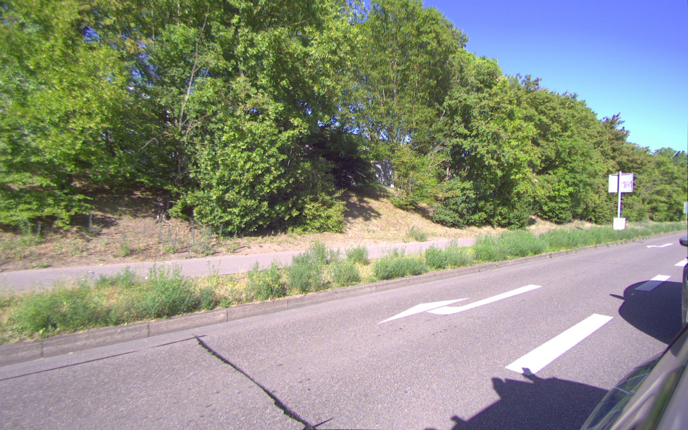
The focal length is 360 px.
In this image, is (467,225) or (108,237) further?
(467,225)

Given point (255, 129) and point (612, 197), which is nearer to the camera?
point (255, 129)

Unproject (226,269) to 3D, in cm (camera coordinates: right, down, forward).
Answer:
(-238, 118, 749)

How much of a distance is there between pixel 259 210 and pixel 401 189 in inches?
411

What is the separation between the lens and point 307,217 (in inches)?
503

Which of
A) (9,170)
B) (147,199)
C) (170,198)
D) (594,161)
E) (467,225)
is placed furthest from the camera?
(594,161)

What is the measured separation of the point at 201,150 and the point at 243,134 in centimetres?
120

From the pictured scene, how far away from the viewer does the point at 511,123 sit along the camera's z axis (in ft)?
58.1

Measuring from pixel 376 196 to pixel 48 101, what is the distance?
1390cm

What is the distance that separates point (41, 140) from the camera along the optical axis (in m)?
8.02

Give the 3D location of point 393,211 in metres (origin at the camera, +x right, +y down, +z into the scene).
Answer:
(2.70, 0.02, 17.58)

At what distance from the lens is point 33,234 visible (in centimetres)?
782

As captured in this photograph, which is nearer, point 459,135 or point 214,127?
point 214,127

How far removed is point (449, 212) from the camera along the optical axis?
59.4ft

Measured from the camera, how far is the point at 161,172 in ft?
34.1

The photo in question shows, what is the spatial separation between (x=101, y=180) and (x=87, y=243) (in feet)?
5.69

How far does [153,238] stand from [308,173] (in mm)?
5376

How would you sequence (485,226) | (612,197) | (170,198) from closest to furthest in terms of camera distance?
(170,198) < (485,226) < (612,197)

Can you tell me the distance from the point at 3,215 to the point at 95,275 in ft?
11.1

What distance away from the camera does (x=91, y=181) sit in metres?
10.9

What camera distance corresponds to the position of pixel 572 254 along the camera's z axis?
1371cm

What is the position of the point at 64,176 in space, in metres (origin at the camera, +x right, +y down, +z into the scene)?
(-7.29, -0.89, 9.43)

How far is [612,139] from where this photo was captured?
39249 millimetres
